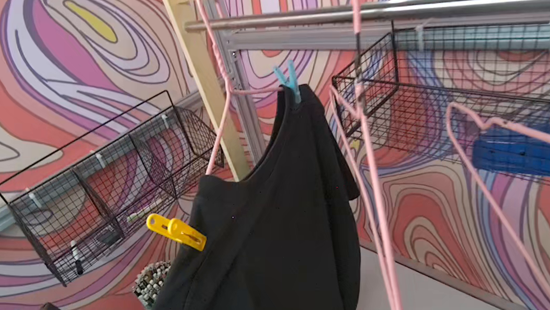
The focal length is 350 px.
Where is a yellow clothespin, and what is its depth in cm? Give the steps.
Location: (172, 228)
Edges: (147, 217), (205, 242)
Size in pixels = √((205 - 147)² + (242 - 217)²) = 63 px
Actual size ≈ 5.1 cm
Distance from the camera = focal length × actual size / size in pixels = 350 × 5.1 / 63 = 28.3 cm
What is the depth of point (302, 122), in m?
0.47
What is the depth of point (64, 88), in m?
0.64
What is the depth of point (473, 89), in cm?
50.3
